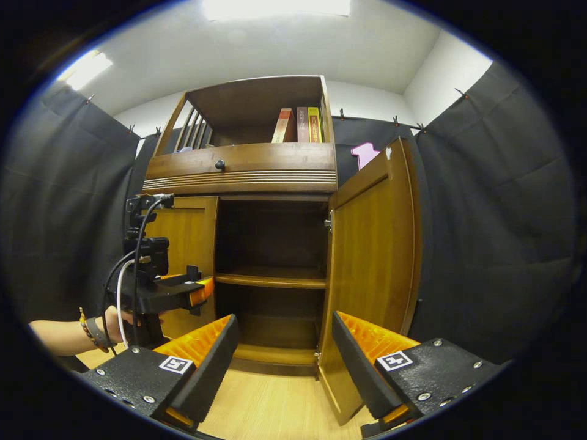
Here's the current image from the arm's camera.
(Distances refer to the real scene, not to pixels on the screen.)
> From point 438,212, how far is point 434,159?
Straight line: 36.7 cm.
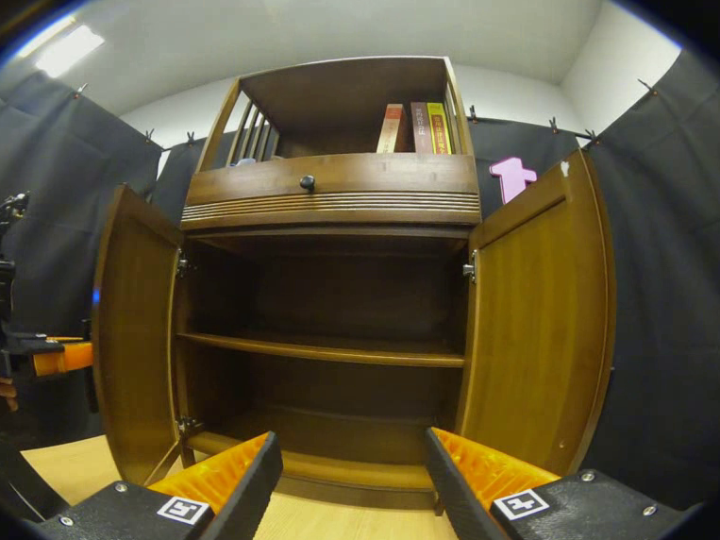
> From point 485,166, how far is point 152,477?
Straight line: 137.9 cm.
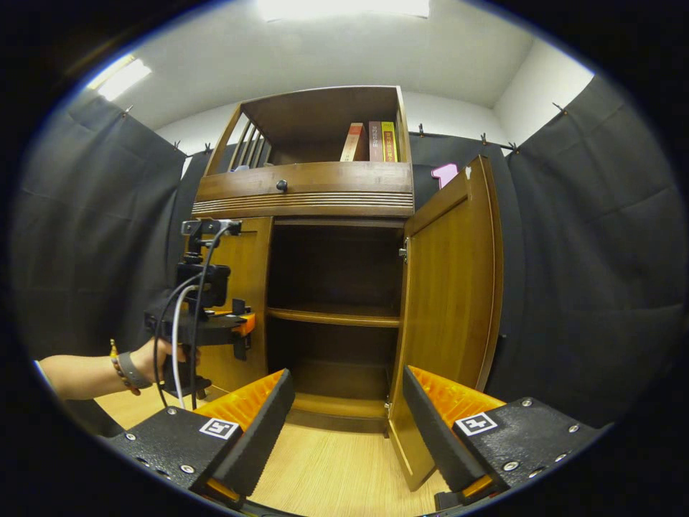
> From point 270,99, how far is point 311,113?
Straight line: 18.5 cm.
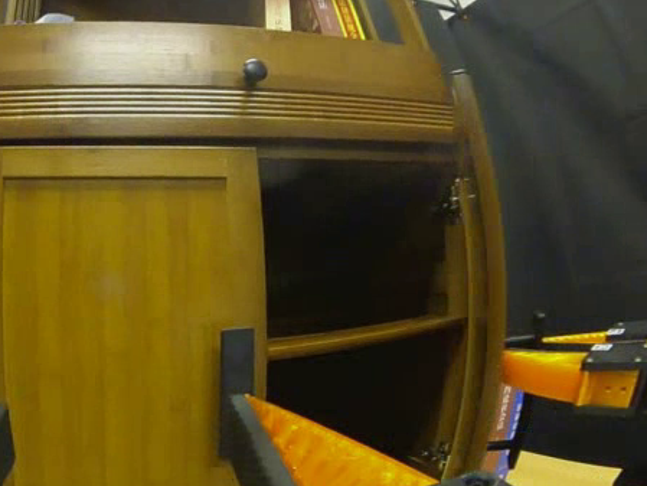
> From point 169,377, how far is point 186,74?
Straight line: 33.8 cm.
